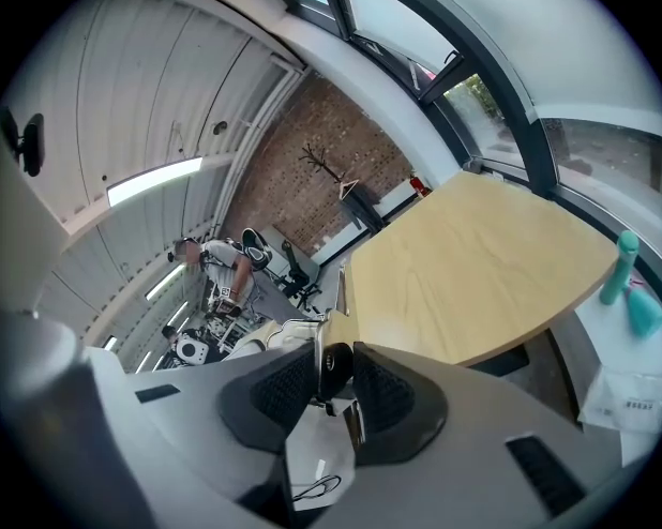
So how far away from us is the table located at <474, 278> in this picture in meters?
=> 0.23
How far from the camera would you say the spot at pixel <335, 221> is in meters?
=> 2.69
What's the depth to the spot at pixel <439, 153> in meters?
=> 1.02
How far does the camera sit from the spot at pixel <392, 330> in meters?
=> 0.32
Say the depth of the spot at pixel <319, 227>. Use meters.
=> 2.82
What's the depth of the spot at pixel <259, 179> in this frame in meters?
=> 2.52
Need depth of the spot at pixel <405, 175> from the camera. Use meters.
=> 2.01
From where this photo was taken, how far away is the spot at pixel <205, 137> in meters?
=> 1.47
